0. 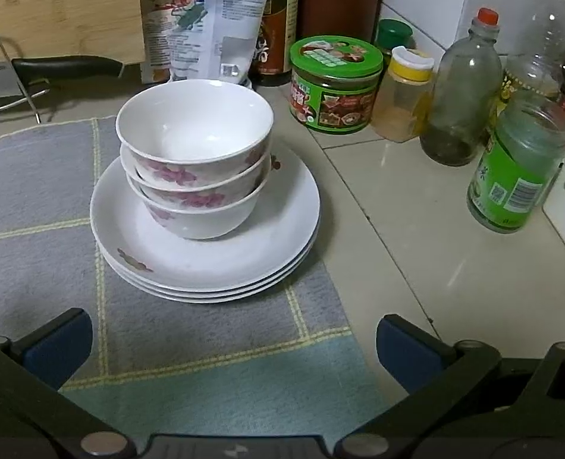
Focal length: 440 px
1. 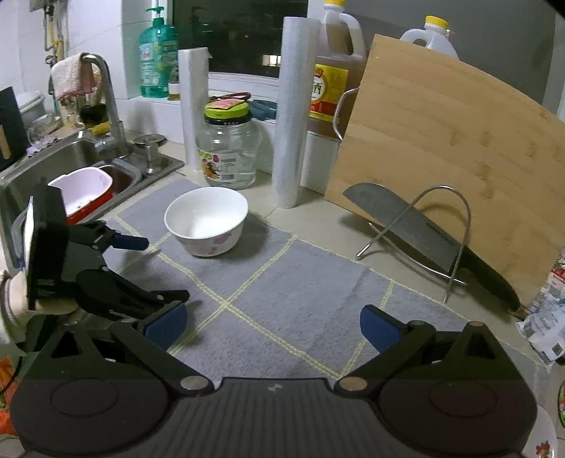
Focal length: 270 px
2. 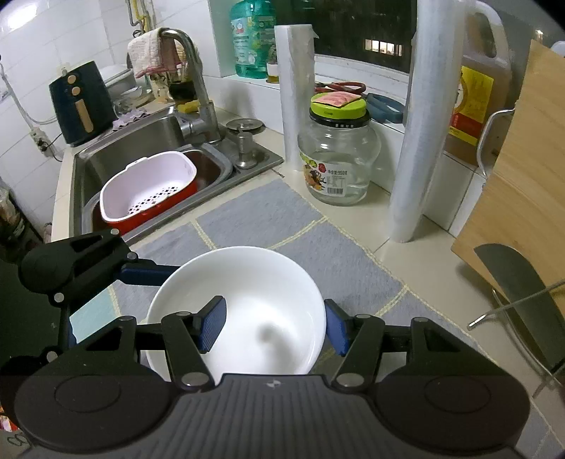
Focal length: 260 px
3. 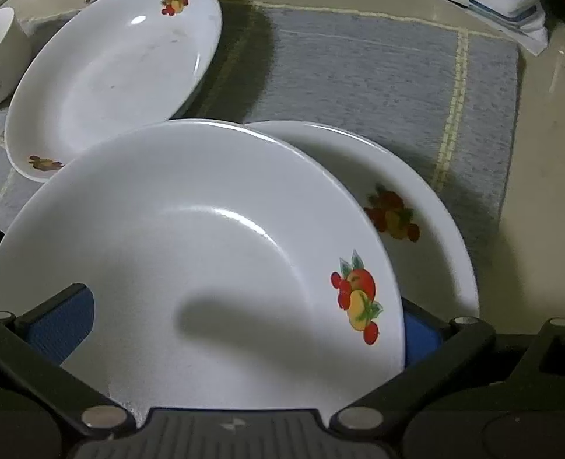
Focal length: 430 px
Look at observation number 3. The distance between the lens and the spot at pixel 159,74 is 27.0 centimeters.
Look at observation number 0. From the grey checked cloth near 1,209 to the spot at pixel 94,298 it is 15.2 centimeters.
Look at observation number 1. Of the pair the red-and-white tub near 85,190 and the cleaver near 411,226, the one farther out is the red-and-white tub.
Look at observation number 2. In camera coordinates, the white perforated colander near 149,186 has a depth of 53.3 centimeters.
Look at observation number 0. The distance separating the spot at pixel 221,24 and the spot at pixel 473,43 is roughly 27.4 centimeters.
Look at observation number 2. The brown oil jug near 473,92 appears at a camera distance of 19.4 centimeters.
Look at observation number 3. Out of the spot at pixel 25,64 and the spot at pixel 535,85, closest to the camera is the spot at pixel 535,85.
